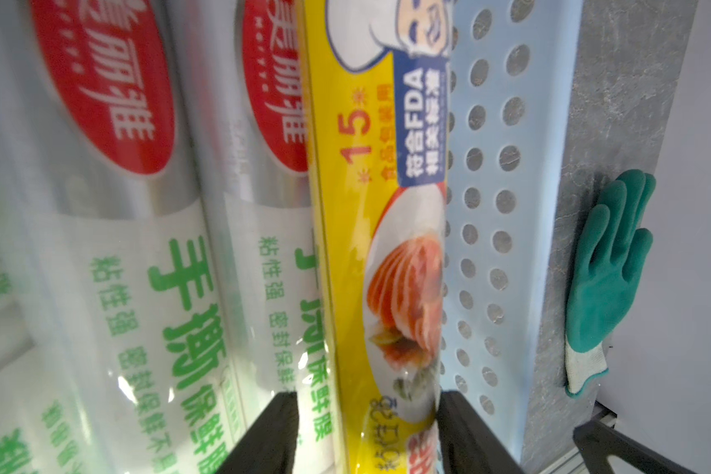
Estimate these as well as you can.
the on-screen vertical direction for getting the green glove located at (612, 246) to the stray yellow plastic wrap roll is up
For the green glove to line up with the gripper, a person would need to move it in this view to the left.
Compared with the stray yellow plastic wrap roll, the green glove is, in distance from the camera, farther.
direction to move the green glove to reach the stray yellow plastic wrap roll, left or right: left
